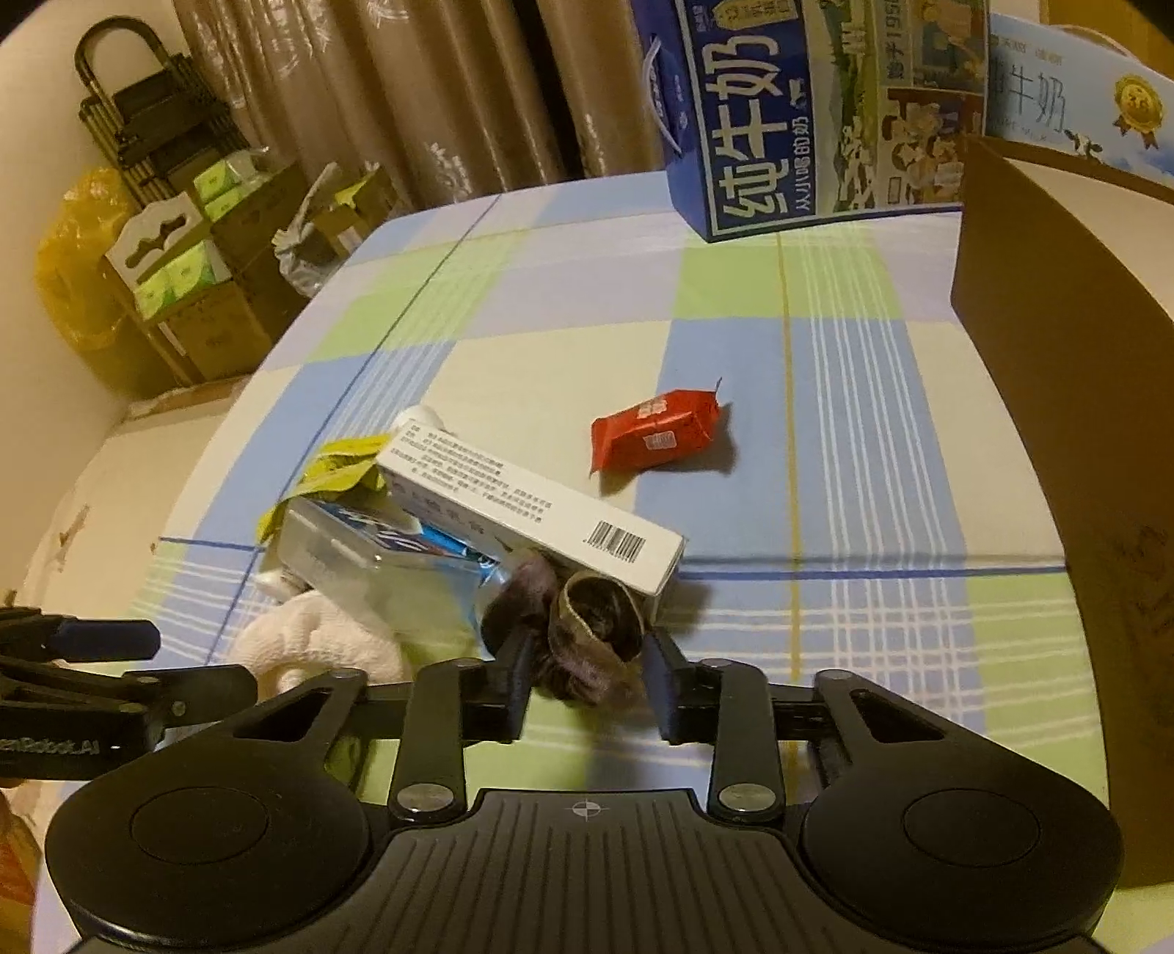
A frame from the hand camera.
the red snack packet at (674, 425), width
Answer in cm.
About 2.9 centimetres.
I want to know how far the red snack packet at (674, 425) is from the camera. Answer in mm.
About 232 millimetres.
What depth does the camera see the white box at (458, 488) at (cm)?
About 20.5 centimetres.
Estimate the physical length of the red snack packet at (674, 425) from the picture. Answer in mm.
About 59 millimetres.
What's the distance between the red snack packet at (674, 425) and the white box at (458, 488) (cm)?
About 9.4 centimetres.
